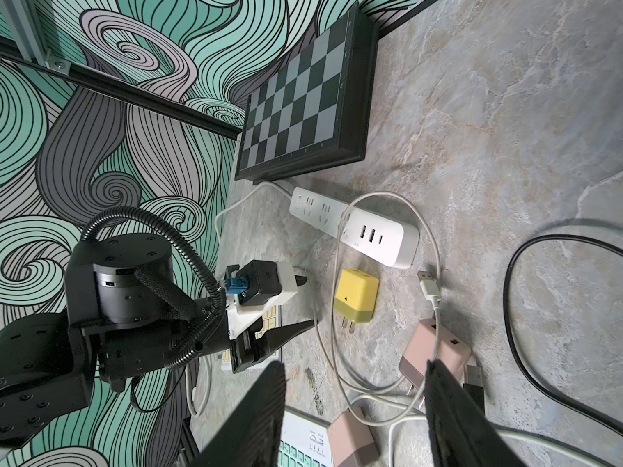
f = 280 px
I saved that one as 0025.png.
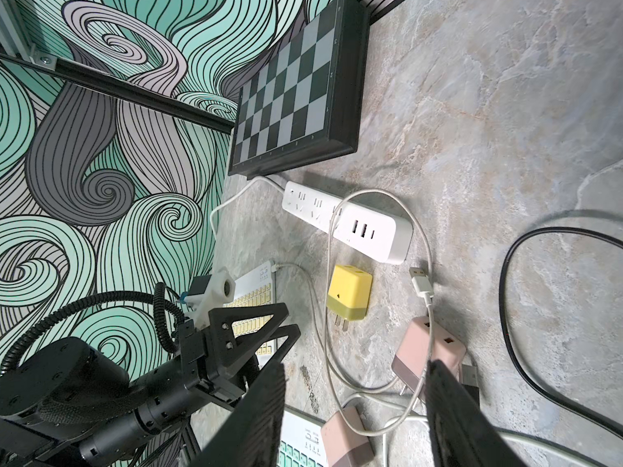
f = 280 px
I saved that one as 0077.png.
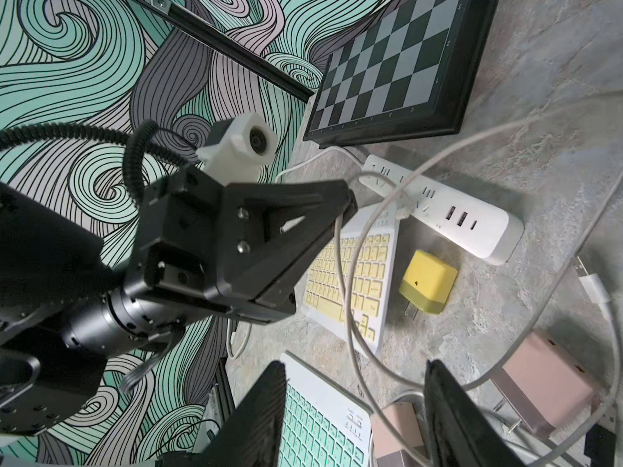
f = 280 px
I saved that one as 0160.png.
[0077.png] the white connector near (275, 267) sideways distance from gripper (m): left 0.123
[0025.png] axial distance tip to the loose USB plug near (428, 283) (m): 0.127
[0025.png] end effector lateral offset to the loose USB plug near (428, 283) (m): right 0.066
